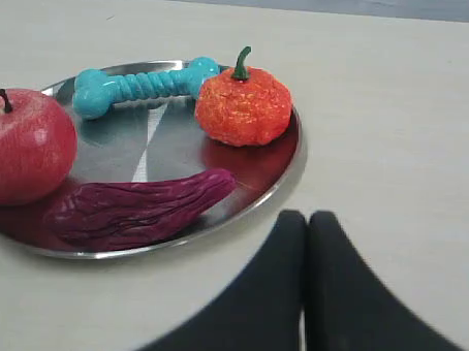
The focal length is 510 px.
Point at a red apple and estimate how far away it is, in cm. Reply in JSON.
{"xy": [20, 132], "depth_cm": 33.7}
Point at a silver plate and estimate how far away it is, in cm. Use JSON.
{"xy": [146, 140], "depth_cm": 43.9}
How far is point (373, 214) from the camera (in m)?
0.372
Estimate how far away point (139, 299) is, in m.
0.312
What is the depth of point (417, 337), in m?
0.068
